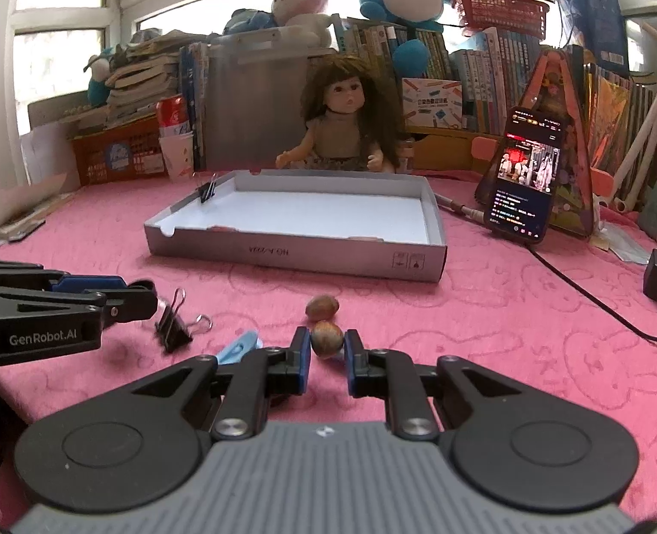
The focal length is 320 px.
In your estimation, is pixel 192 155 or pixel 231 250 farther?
pixel 192 155

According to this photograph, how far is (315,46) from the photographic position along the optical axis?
20.74 inches

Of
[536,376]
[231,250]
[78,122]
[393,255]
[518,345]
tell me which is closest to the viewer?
[536,376]

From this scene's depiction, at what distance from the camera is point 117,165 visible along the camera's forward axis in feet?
2.155

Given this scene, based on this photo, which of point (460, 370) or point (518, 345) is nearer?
point (460, 370)

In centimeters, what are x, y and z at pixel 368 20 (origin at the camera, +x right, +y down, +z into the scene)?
(8.3, -50.1, 50.7)

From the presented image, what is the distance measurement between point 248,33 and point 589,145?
65.8cm

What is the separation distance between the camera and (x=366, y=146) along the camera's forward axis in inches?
19.78

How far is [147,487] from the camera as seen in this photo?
3.6 cm

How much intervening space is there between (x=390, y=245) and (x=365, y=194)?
224 millimetres

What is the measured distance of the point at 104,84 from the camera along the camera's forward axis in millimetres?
568

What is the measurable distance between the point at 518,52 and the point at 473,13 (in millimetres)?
120

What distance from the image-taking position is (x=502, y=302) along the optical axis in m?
0.235

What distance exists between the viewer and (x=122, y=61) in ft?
1.896

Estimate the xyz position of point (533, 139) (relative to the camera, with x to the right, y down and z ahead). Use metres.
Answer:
(0.249, -0.153, 0.307)

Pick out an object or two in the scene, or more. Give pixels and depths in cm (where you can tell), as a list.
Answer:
- blue clip (240,348)
- phone (525,178): 31.4 cm
- loose binder clip (174,326): 19.5 cm
- black cable (587,294)
- brown walnut (326,338)

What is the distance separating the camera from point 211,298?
0.247 m

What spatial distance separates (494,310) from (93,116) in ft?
3.003
